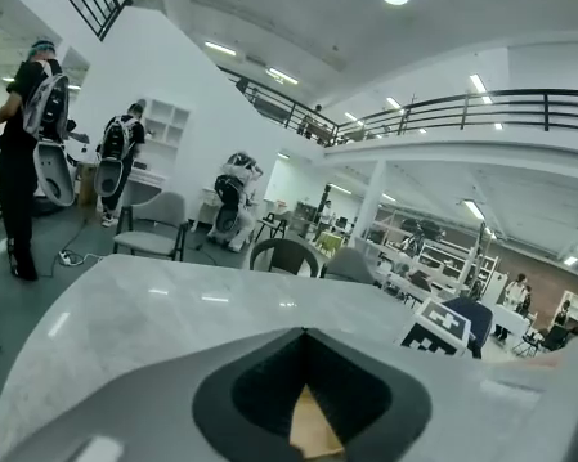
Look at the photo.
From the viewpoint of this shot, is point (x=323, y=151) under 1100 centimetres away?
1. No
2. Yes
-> 2
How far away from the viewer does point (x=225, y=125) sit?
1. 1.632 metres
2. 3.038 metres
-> 2
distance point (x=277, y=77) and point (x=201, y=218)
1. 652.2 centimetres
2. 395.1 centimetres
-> 1
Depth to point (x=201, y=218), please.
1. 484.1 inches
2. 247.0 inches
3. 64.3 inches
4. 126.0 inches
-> 4
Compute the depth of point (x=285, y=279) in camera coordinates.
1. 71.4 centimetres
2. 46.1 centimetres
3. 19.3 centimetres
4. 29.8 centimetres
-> 1
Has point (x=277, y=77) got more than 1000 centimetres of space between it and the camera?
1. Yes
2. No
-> 2
